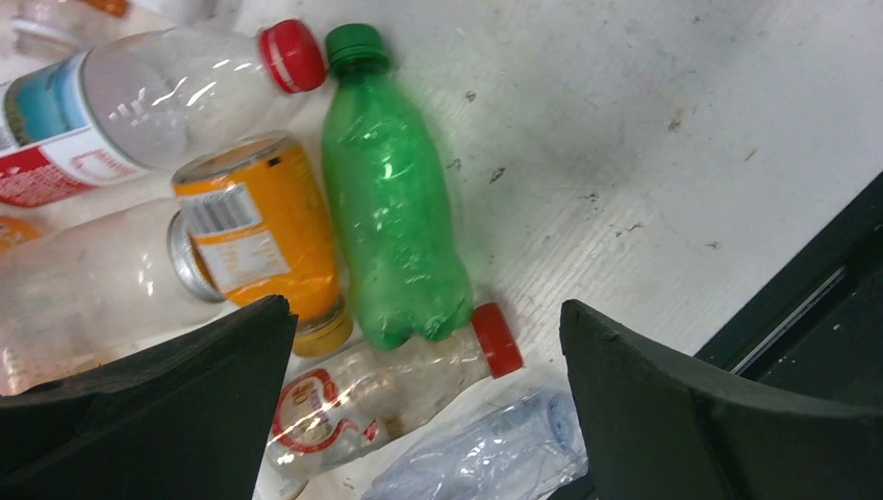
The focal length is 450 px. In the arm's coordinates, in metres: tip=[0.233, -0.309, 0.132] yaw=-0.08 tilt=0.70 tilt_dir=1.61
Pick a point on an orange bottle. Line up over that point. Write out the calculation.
Orange bottle: pixel (247, 190)
Where the gripper would land: (444, 265)
Offset right in the image ≈ -0.083 m
Offset up in the image ≈ 0.035 m
Image right, in the arm's axes = (cos(yaw), sin(yaw)) = (cos(-0.08), sin(-0.08)) = (0.997, -0.080)
Image up, in the arm's axes = (-sin(yaw), cos(yaw)) = (0.080, 0.997)
Move = offset right * image right + offset up * image up = -0.083 * (0.997, -0.080) + 0.035 * (0.080, 0.997) = (-0.080, 0.042) m
Target = tip + move = (0.233, -0.309) + (-0.080, 0.042) = (0.153, -0.267) m
Distance to move = sqrt((-0.080)^2 + 0.042^2) = 0.090 m
Lined up to begin with (within 0.02 m)? 0.090 >= 0.02, so no
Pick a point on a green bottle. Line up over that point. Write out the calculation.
Green bottle: pixel (384, 176)
Where the gripper would land: (444, 265)
Offset right in the image ≈ -0.027 m
Offset up in the image ≈ 0.041 m
Image right, in the arm's axes = (cos(yaw), sin(yaw)) = (cos(-0.08), sin(-0.08)) = (0.997, -0.080)
Image up, in the arm's axes = (-sin(yaw), cos(yaw)) = (0.080, 0.997)
Move = offset right * image right + offset up * image up = -0.027 * (0.997, -0.080) + 0.041 * (0.080, 0.997) = (-0.024, 0.043) m
Target = tip + move = (0.233, -0.309) + (-0.024, 0.043) = (0.209, -0.266) m
Distance to move = sqrt((-0.024)^2 + 0.043^2) = 0.049 m
Lined up to begin with (within 0.02 m)? 0.049 >= 0.02, so no
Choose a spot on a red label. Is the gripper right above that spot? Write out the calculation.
Red label: pixel (34, 182)
Where the gripper would land: (444, 265)
Offset right in the image ≈ -0.214 m
Offset up in the image ≈ 0.037 m
Image right, in the arm's axes = (cos(yaw), sin(yaw)) = (cos(-0.08), sin(-0.08)) = (0.997, -0.080)
Image up, in the arm's axes = (-sin(yaw), cos(yaw)) = (0.080, 0.997)
Move = offset right * image right + offset up * image up = -0.214 * (0.997, -0.080) + 0.037 * (0.080, 0.997) = (-0.210, 0.054) m
Target = tip + move = (0.233, -0.309) + (-0.210, 0.054) = (0.023, -0.255) m
Distance to move = sqrt((-0.210)^2 + 0.054^2) = 0.217 m
Lined up (within 0.02 m)? 0.217 >= 0.02, so no
